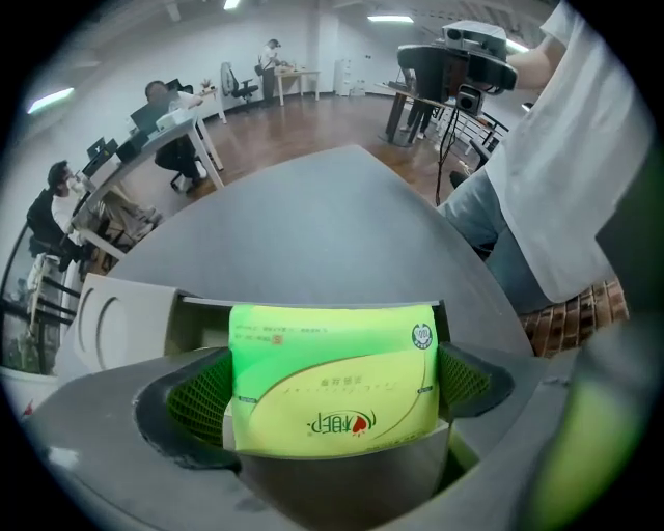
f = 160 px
1. Of the two, the pack at (330, 353) and the point at (367, 211), which one is farther back?
the point at (367, 211)
2. Seen from the camera, which is farther off, the point at (306, 332) or the point at (420, 184)?
the point at (420, 184)
3. Find the depth of the point at (311, 147).
165.1 centimetres
4. The point at (342, 352) or the point at (412, 165): which one is farther away from the camera?
the point at (412, 165)
5. Can you tell how far the point at (214, 235) is from the camera?
18.0 centimetres
